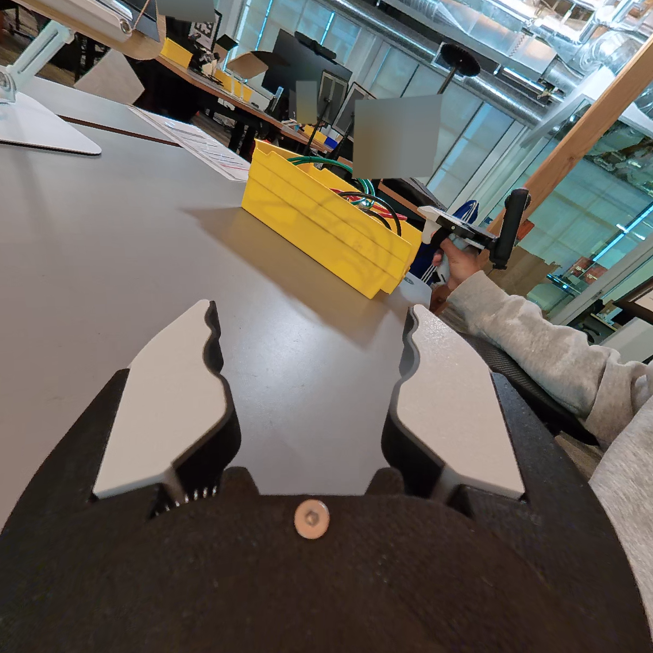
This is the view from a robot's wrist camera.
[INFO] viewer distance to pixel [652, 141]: 3.70 m
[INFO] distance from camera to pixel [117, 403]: 0.07 m
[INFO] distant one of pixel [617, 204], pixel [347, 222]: Pixel [617, 204]
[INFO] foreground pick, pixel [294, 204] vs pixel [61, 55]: Pixel [294, 204]
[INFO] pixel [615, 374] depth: 0.37 m
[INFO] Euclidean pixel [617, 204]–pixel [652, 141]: 1.64 m
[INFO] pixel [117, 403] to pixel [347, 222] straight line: 0.40 m
